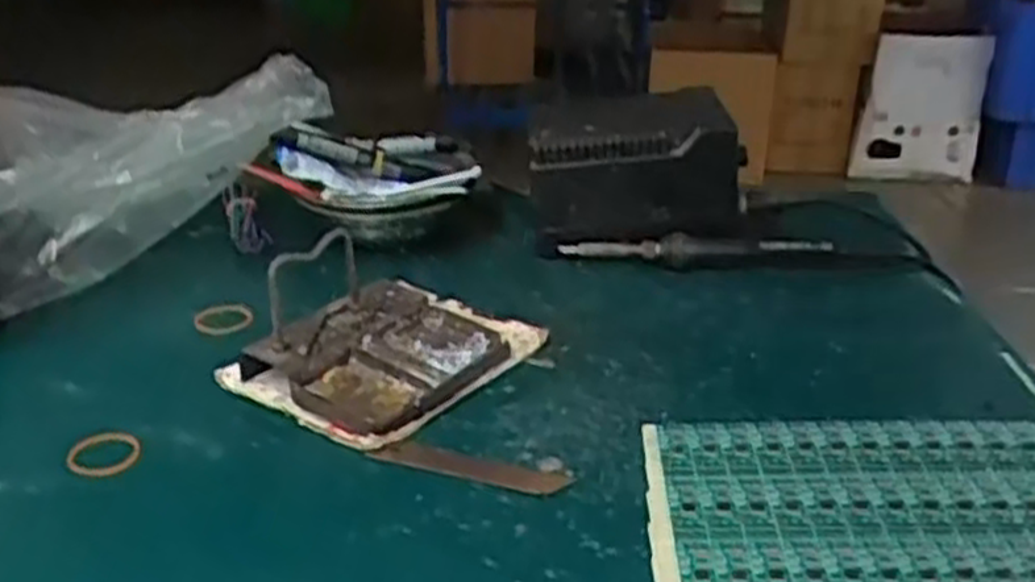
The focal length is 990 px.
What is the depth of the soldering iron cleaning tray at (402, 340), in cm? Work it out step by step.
Endpoints: (270, 262), (499, 376)
True span ≈ 14.1 cm
Apparent span = sqrt((499 - 270)^2 + (376 - 262)^2) = 256 px
Depth = focal length * true span / apparent span = 990 * 14.1 / 256 = 54.5 cm
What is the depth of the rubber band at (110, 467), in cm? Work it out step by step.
Endpoints: (65, 461), (141, 448)
True span ≈ 3.7 cm
Apparent span = sqrt((141 - 65)^2 + (461 - 448)^2) = 77 px
Depth = focal length * true span / apparent span = 990 * 3.7 / 77 = 47.6 cm
